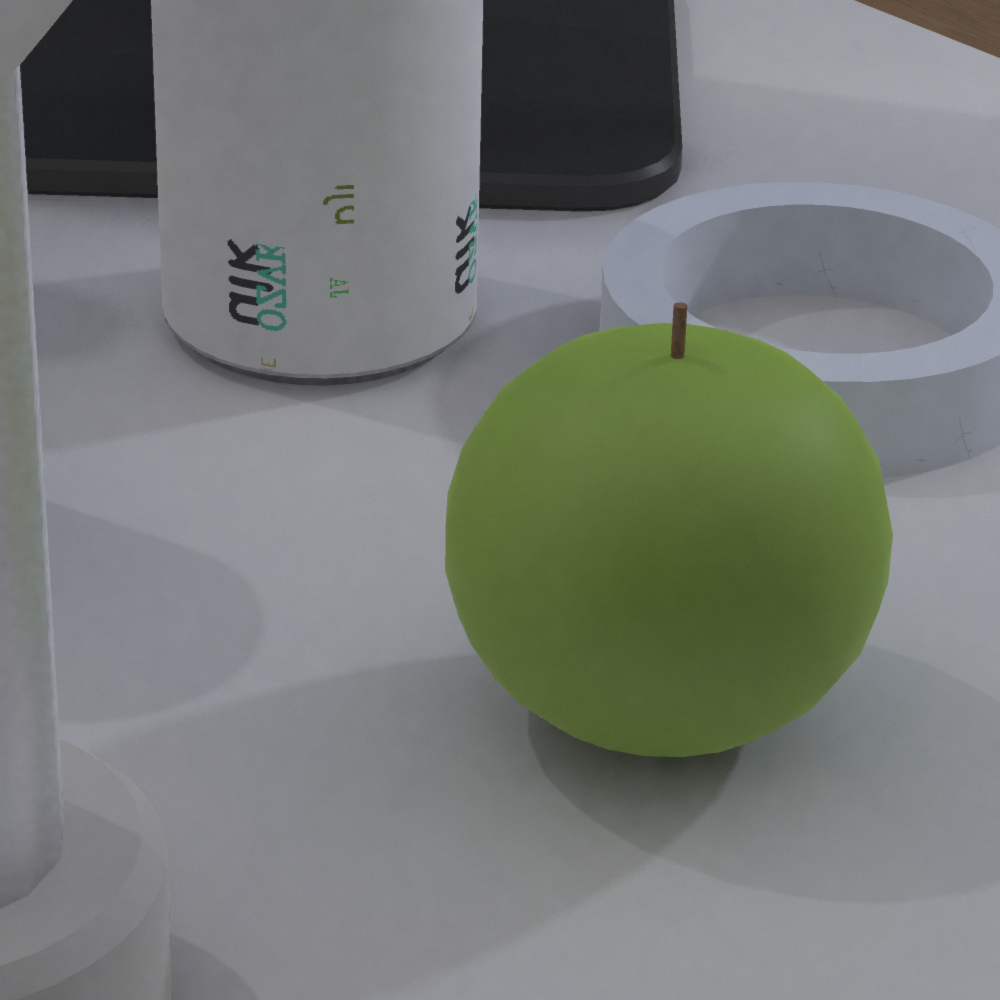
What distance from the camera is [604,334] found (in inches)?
22.85

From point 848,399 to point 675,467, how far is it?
5.30 inches

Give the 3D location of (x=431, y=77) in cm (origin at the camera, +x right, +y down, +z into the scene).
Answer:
(-1.5, -9.2, 68.4)

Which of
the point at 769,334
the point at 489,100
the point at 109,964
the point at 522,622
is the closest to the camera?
the point at 109,964

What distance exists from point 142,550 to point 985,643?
0.570ft

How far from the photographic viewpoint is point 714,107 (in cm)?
85.7

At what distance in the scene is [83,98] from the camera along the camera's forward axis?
828mm

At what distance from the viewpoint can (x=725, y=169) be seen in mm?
822

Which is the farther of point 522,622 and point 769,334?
point 769,334

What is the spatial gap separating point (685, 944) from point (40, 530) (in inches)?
5.65

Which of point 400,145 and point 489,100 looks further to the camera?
point 489,100

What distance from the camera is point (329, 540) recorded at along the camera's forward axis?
65.7 centimetres

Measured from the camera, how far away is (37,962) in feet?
1.58

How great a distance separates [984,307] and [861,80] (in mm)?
168

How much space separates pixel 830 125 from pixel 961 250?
12.5 centimetres

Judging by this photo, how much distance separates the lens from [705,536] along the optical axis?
0.55 m

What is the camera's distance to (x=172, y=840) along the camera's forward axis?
22.30 inches

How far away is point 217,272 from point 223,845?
0.588 feet

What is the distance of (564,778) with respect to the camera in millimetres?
586

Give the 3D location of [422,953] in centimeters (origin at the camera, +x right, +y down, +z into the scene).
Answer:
(-1.3, 7.8, 54.0)

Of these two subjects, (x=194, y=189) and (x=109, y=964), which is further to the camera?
(x=194, y=189)

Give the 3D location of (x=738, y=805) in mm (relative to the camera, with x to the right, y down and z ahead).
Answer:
(44, 56, 580)

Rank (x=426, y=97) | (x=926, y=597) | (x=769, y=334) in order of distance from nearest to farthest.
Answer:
(x=926, y=597) < (x=426, y=97) < (x=769, y=334)
